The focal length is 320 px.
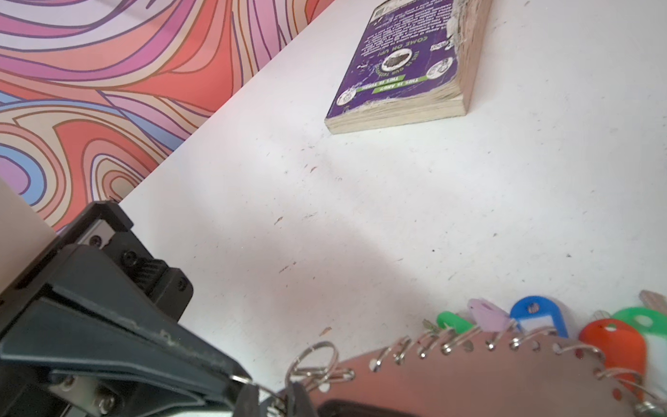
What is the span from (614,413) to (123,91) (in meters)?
0.633

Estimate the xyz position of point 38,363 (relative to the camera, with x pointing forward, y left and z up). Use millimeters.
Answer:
(85, 93, -46)

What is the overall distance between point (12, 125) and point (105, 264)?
54.8cm

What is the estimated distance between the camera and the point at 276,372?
227 mm

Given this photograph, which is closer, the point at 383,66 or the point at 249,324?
the point at 249,324

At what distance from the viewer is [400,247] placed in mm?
250

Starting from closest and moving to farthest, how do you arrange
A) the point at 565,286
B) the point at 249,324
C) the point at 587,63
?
the point at 565,286, the point at 249,324, the point at 587,63

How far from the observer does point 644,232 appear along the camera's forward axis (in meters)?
0.202

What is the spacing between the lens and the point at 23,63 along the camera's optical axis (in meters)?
0.408

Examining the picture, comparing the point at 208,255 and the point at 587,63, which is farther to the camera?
the point at 208,255

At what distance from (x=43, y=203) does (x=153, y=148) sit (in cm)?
21.5

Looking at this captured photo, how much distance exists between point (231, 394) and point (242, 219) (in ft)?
0.875

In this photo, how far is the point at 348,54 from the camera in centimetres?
44.8

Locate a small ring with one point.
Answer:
(262, 388)

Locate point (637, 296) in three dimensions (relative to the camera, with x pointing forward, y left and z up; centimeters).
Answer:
(18.6, -14.1, -4.0)

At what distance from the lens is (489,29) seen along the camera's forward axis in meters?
0.353

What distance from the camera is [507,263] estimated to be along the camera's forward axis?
216 mm

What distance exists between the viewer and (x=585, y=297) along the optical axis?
7.61 inches
